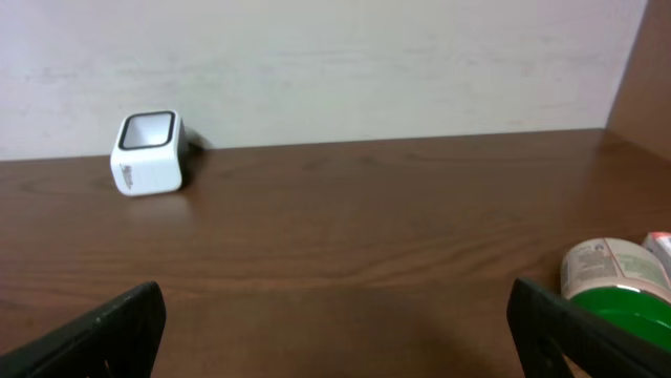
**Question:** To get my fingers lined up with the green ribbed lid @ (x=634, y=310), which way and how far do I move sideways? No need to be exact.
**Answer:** Right 20 centimeters

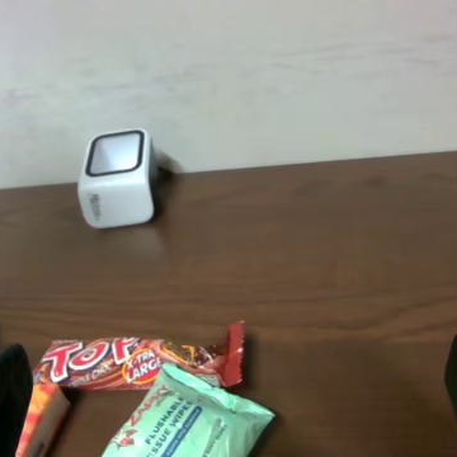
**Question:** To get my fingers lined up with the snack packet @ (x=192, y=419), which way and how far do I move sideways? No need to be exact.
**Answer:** Left 2 centimeters

